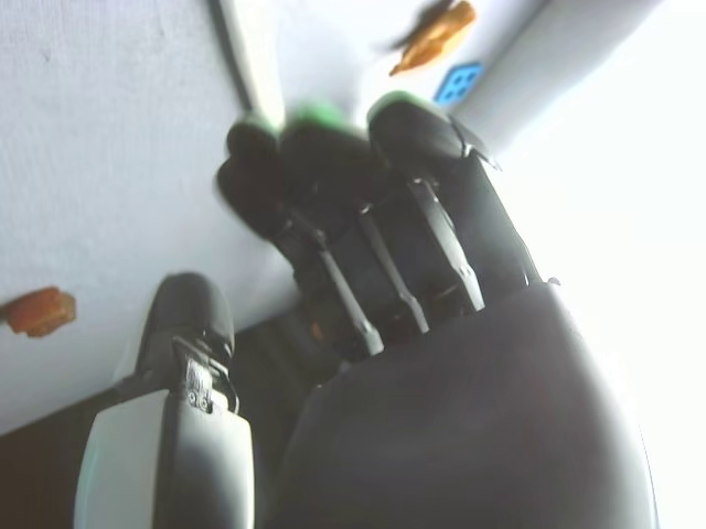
What's the distance to pixel <199, 100> from the camera position?
A. 42 millimeters
B. 131 millimeters
C. 233 millimeters
D. 74 millimeters
C
What's the distance to pixel <637, 125> from the camera position?
A. 48 millimeters
B. 381 millimeters
C. 95 millimeters
D. 190 millimeters
B
What's the distance to pixel <135, 222> from the camera position?
A. 300 millimeters
B. 481 millimeters
A
What's the distance to pixel <293, 78> from the camera position?
A. 442 millimeters
B. 759 millimeters
C. 257 millimeters
D. 150 millimeters
C
What's the distance to pixel <164, 33> from the camera position?
A. 381 millimeters
B. 183 millimeters
B
What's the distance to pixel <308, 63> from the camera position?
A. 121 millimeters
B. 253 millimeters
B
